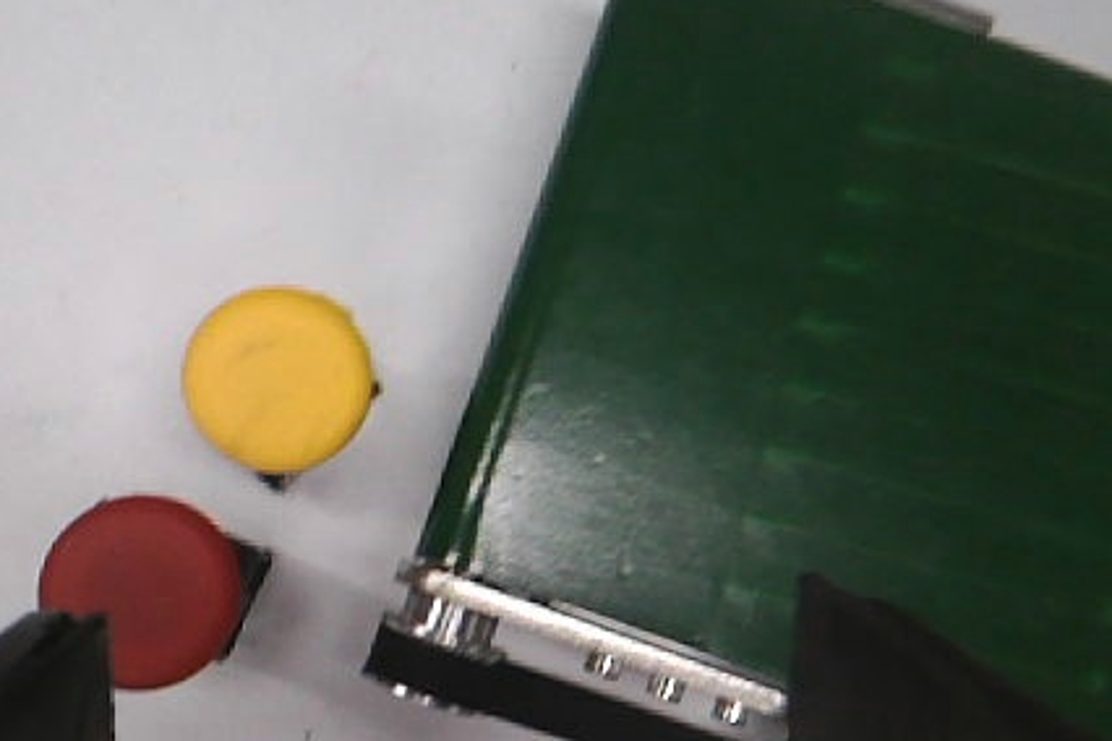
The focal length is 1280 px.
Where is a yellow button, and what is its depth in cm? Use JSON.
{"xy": [280, 379], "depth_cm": 25.7}
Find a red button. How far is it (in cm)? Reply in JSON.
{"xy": [139, 588], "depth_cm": 25.1}
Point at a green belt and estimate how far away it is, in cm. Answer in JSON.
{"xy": [867, 374], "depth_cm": 27.1}
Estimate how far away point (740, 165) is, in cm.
27.4
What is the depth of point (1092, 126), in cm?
28.0
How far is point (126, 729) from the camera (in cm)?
32.1
